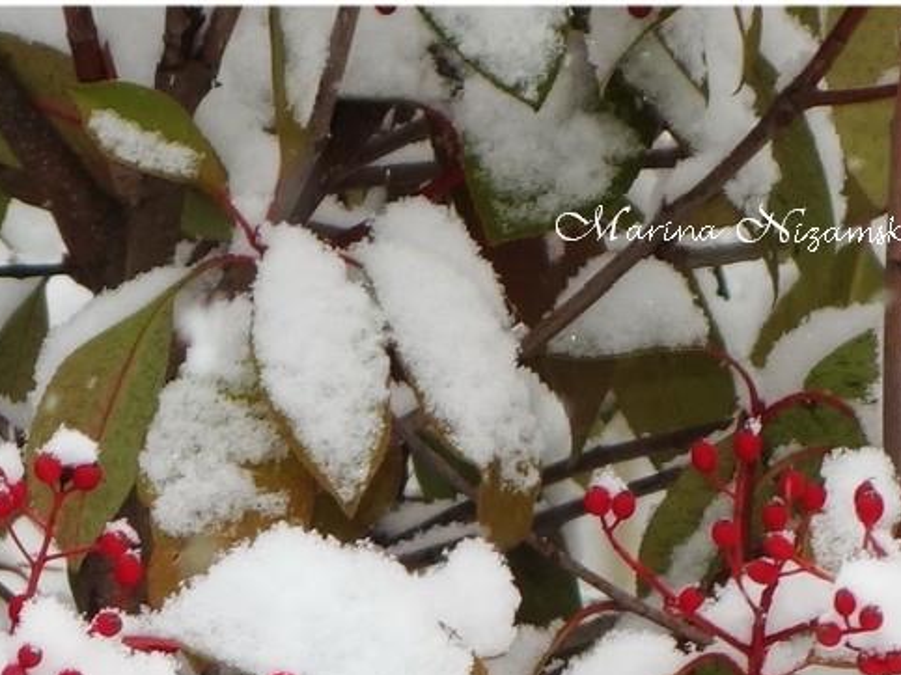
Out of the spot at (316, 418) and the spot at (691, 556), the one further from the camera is the spot at (691, 556).
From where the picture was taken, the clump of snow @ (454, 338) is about 0.598m away.
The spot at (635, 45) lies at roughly 0.650m from the camera.
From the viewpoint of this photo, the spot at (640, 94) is 0.660m away.
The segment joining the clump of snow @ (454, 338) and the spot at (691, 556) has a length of 0.120m.
